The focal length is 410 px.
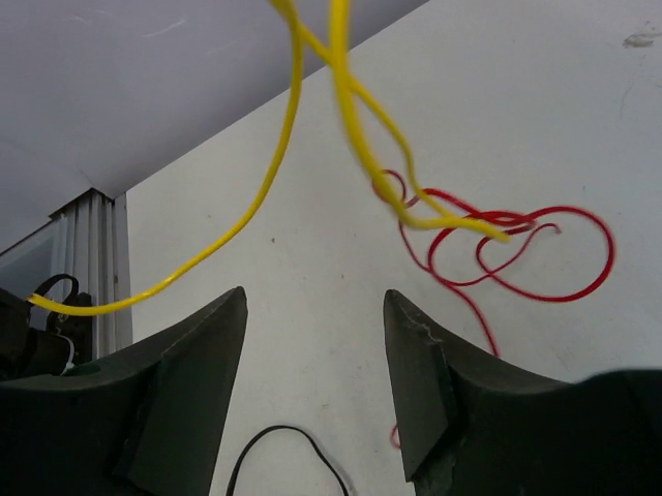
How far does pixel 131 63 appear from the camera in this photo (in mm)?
555

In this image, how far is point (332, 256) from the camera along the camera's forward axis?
1.414 feet

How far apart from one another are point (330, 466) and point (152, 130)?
0.557m

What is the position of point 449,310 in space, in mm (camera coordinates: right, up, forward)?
(103, -49, 354)

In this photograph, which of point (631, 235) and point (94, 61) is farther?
point (94, 61)

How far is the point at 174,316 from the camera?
18.82 inches

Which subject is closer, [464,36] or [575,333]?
[575,333]

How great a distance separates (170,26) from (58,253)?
388 mm

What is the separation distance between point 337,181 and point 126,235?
34.8cm

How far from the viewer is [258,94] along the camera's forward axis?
653 millimetres

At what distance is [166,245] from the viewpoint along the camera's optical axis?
0.547 m

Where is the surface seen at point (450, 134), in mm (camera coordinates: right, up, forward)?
(132, 133, 448)

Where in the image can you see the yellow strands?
[352,124]

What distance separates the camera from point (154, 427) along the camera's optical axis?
71 mm

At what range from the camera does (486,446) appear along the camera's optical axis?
60mm

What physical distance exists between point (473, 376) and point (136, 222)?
2.027ft

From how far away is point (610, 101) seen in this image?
1.281 ft

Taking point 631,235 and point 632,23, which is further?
point 632,23
